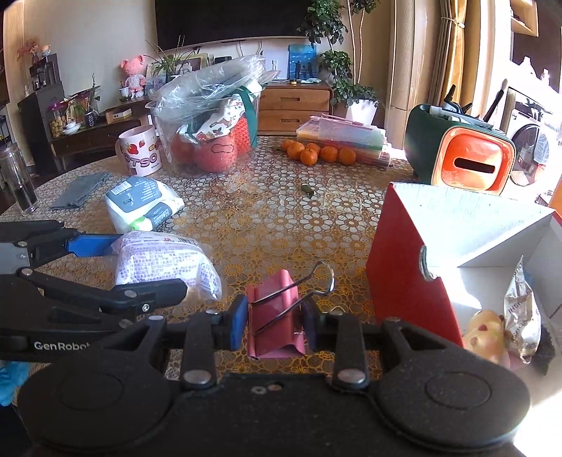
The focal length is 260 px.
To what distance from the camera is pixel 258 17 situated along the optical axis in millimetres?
1314

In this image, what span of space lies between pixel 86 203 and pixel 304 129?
493 millimetres

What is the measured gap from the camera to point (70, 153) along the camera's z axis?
1.79 m

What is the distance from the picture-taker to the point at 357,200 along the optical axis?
398 millimetres

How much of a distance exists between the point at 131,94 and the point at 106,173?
69.78 inches

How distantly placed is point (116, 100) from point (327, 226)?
2.40 m

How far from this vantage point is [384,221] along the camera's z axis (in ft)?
0.76

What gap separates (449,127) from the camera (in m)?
0.31

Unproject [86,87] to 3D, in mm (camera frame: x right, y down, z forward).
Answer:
(-1783, -1440, 1653)

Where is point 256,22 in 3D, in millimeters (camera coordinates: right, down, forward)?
(-135, -1506, 1347)

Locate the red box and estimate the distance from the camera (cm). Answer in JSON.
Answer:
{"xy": [404, 267], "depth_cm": 18.1}

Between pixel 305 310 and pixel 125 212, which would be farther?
pixel 125 212

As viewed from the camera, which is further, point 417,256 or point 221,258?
point 221,258

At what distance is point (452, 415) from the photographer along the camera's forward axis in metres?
0.04

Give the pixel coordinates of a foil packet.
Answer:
(523, 316)

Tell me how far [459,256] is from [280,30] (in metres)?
1.85

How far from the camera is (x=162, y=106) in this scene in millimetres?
404

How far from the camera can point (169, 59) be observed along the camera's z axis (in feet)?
4.99

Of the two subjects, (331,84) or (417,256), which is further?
(331,84)
